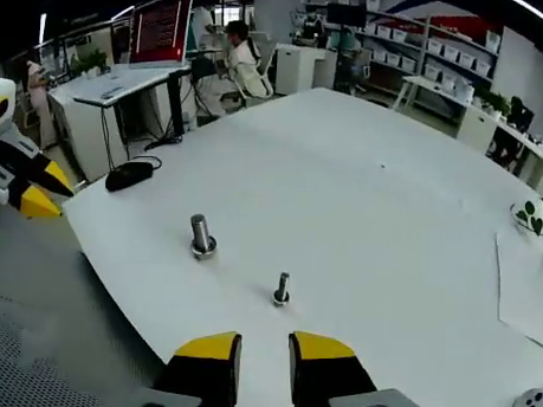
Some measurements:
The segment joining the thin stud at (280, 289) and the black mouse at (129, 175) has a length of 39.3 cm.
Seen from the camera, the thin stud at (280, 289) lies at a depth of 26.7 cm.
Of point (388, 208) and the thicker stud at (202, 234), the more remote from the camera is point (388, 208).
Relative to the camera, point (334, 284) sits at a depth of 31.5 cm.
